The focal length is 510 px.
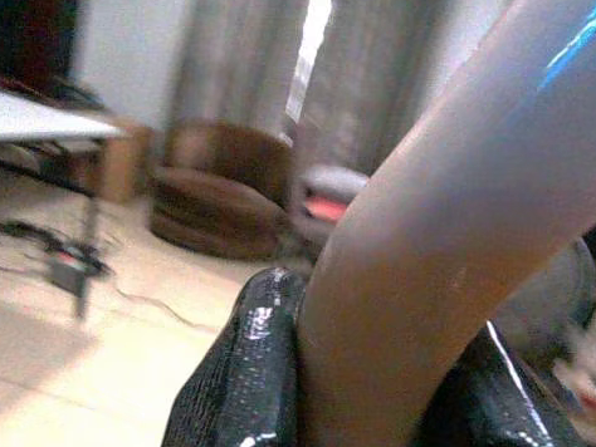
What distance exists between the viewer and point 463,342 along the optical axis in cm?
6.1

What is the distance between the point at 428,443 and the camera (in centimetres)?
6.6

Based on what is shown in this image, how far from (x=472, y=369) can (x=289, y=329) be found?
0.02m

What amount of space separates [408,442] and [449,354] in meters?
0.01

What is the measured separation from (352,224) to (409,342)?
0.053 ft

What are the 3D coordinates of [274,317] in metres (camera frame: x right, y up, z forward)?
(-0.003, -0.013, 0.069)

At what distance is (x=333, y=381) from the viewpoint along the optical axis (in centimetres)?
6.4

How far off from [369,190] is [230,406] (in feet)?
0.10

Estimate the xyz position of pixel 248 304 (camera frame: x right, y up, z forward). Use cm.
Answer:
(-0.7, -1.2, 7.2)

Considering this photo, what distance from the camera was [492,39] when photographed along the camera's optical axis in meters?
0.07

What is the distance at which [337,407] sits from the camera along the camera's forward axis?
0.212 ft

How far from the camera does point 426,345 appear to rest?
60mm

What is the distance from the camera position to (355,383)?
0.207 ft

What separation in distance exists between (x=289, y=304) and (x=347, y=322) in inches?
0.48

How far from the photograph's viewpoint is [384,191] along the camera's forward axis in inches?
2.48

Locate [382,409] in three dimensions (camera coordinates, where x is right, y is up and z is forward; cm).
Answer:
(1.1, -2.4, 6.3)

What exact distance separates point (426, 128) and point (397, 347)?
0.089ft

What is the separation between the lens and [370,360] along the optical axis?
6.2cm
